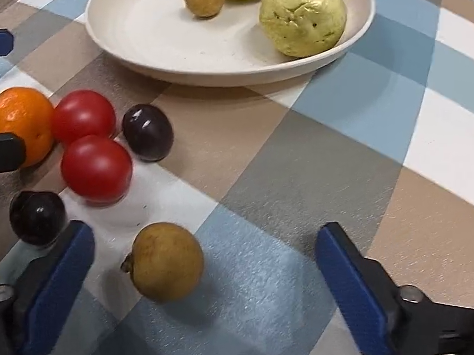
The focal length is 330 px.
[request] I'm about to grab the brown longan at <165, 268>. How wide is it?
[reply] I'd estimate 0.026 metres.
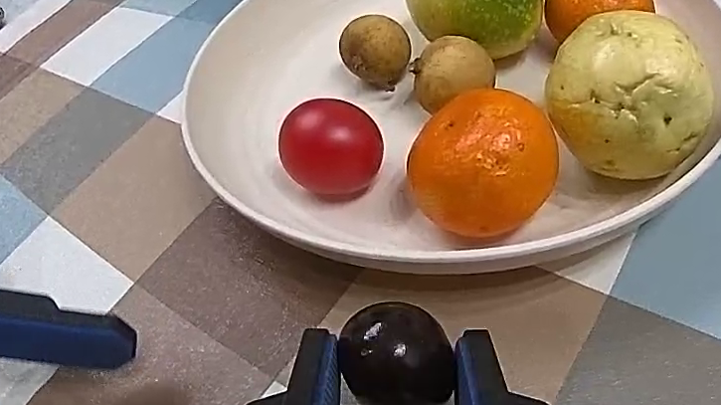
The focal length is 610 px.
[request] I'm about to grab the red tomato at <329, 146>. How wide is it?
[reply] I'd estimate 0.033 metres.
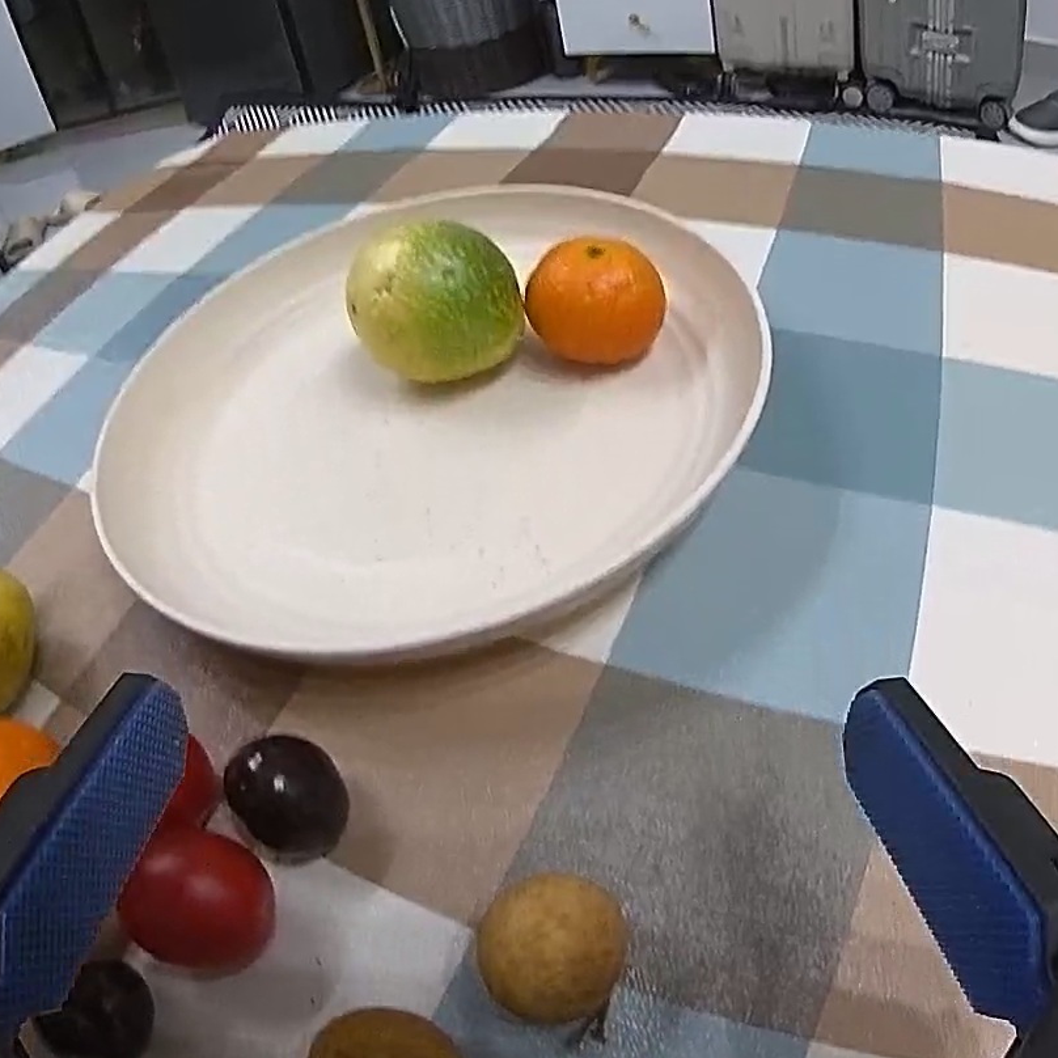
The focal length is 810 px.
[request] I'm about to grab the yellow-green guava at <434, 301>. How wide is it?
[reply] I'd estimate 0.049 metres.
